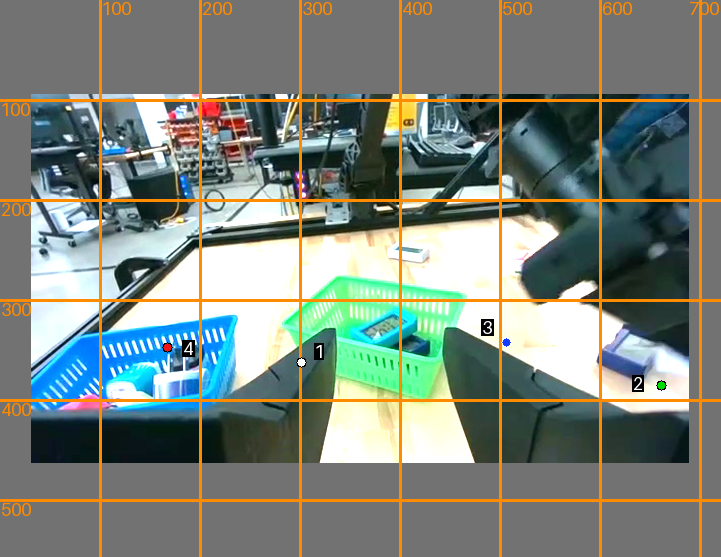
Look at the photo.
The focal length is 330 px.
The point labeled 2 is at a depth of 27.6 cm.
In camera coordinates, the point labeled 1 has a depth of 7.8 cm.
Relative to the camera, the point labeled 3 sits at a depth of 34.3 cm.
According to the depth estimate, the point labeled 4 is 32.8 cm from the camera.
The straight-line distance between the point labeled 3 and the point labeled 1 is 31.4 cm.
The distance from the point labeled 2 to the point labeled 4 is 44.8 cm.
